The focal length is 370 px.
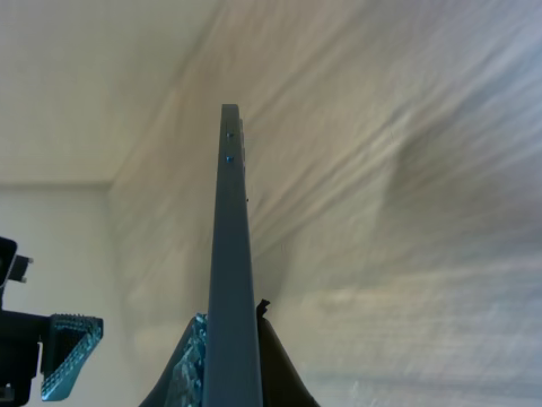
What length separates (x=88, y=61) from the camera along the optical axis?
1.649 feet

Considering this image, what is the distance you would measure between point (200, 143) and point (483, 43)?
1.241 feet

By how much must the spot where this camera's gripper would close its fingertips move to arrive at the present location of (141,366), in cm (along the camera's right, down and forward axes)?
(-28.9, 33.9, 72.1)

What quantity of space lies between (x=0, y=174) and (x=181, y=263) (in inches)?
19.22

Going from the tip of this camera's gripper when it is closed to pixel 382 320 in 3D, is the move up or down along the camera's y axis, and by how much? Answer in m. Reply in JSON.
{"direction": "down", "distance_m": 0.060}

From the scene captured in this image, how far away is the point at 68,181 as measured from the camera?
863 millimetres

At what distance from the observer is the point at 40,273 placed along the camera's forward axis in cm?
82.0

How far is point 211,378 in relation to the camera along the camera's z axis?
0.201 ft

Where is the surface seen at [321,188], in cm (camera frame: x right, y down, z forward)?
(4.6, -1.4, 34.9)

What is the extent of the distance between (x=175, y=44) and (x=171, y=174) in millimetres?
210

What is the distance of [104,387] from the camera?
0.817 meters

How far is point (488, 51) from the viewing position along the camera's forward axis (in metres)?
0.234

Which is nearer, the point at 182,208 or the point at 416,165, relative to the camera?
the point at 416,165

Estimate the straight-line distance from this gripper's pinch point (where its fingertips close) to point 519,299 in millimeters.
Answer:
206

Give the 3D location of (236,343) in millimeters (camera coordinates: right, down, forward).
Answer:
(-6, 25, 66)

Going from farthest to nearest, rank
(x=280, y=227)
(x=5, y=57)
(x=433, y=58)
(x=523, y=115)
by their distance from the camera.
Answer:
(x=5, y=57) → (x=280, y=227) → (x=433, y=58) → (x=523, y=115)

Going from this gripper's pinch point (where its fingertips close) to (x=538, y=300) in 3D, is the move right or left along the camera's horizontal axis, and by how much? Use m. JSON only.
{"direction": "right", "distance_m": 0.161}

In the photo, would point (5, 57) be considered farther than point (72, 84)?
No

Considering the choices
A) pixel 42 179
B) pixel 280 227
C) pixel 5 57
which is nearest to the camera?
pixel 280 227

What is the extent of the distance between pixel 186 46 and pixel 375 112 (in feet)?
1.134

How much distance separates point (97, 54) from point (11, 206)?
55.1 cm

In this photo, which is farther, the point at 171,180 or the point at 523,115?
the point at 171,180

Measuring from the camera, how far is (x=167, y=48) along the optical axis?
519mm

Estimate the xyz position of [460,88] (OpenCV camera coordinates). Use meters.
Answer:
(0.123, -0.075, 0.248)

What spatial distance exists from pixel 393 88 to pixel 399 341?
0.195 metres

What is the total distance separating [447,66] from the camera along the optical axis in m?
0.253

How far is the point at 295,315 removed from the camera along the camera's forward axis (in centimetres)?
38.9
